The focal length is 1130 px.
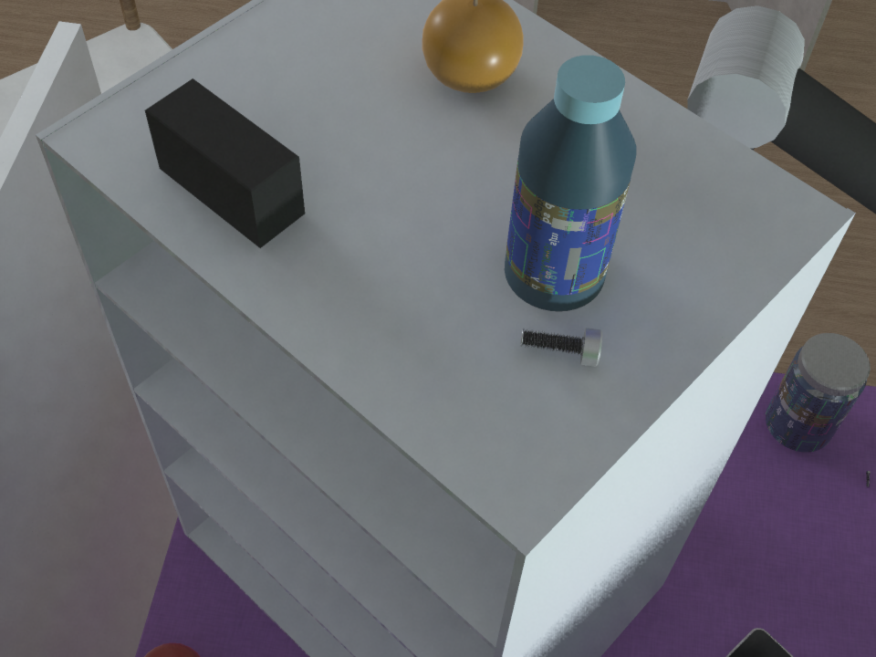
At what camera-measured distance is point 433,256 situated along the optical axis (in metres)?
0.617

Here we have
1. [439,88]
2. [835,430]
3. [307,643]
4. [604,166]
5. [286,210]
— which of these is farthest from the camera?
[835,430]

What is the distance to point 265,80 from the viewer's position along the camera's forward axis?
0.689 metres

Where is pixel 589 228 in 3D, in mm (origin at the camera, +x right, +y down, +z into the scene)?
(73, -48, 544)

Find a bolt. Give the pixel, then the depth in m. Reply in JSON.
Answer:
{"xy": [568, 343], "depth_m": 0.573}

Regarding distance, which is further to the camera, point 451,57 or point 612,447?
point 451,57

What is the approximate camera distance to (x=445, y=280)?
0.609 m

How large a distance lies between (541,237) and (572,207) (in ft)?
0.098

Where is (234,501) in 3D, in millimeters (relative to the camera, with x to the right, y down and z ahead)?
(-177, 150, 987)

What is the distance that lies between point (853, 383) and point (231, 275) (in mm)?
710

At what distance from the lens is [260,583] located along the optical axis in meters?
1.090

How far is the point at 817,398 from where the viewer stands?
110.7cm

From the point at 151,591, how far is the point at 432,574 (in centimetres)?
90.2

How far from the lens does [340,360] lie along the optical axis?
0.578 metres

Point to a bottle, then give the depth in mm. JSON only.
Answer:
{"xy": [570, 188], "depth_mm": 519}

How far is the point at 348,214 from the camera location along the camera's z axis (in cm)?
63.2

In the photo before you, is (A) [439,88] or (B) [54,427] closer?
(A) [439,88]

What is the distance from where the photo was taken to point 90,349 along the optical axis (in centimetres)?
112.7

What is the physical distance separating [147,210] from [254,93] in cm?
10.6
